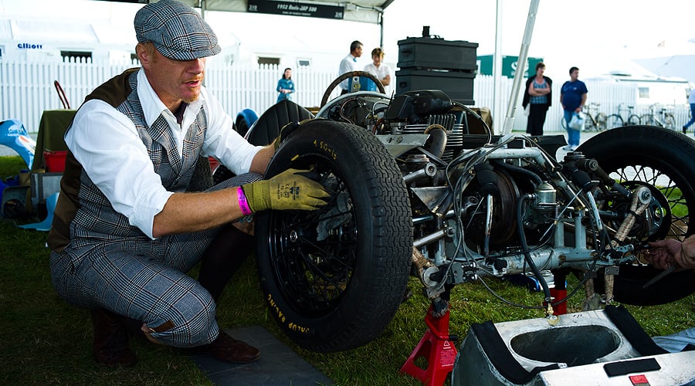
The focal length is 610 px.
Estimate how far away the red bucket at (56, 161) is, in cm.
521.1
